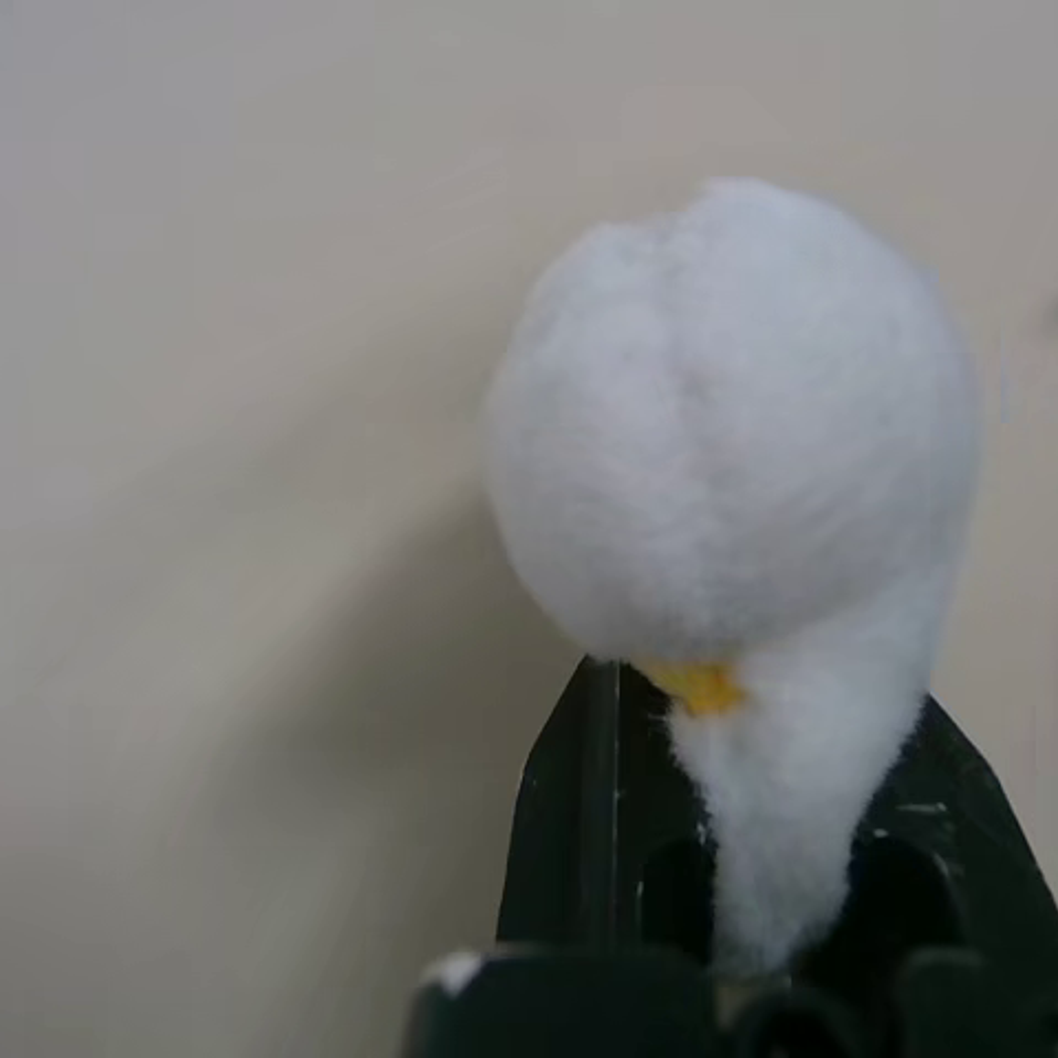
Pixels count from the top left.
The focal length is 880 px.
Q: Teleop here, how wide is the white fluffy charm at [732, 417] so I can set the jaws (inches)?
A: 1.4 in
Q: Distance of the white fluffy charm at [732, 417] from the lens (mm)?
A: 59 mm
